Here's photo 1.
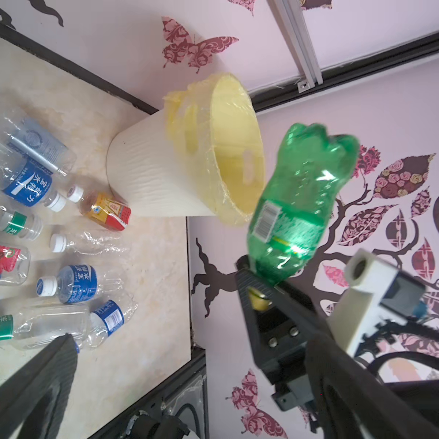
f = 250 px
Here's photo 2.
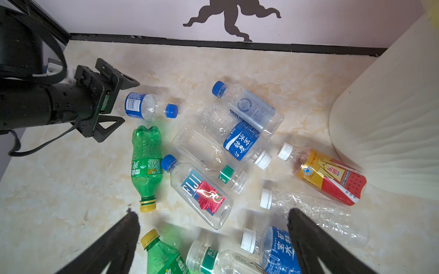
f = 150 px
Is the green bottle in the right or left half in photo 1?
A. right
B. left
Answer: A. right
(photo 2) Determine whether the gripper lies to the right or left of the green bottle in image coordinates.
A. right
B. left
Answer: A. right
